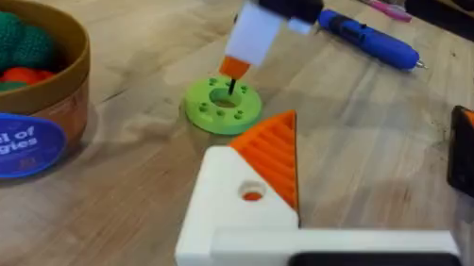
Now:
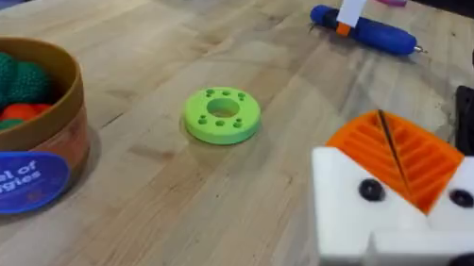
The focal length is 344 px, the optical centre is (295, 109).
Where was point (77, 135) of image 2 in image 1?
[78, 107]
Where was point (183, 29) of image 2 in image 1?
[190, 16]
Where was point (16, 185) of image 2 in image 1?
[11, 149]
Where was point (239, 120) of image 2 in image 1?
[240, 112]
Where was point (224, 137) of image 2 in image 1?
[223, 127]
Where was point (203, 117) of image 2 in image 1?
[204, 105]
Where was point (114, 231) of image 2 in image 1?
[105, 208]
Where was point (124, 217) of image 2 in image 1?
[116, 195]
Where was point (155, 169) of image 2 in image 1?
[151, 151]
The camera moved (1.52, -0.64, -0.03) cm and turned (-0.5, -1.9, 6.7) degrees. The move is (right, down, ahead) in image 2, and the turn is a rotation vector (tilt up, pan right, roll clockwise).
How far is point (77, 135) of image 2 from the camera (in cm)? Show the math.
Match in image 1: (78, 107)
Lens distortion: small
Without the rotation = (78, 107) rotated by (0.5, 1.9, -6.7) degrees = (95, 128)
Parallax in x = 95 - 77 = 18 px
Pixels from centre = 95 - 295 = -200 px
Depth = (focal length * move right - pixels from centre * move ahead) / parallax = (344 * 1.52 - (-200) * (-0.03)) / 18 = (522.88 - 6) / 18 = 516.88 / 18 = 28.7 cm
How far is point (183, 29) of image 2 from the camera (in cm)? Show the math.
Match in image 1: (190, 16)
Lens distortion: small
Without the rotation = (190, 16) rotated by (0.5, 1.9, -6.7) degrees = (192, 26)
Parallax in x = 192 - 183 = 9 px, too small to triangulate
Depth by eye ≈ 57.5 cm
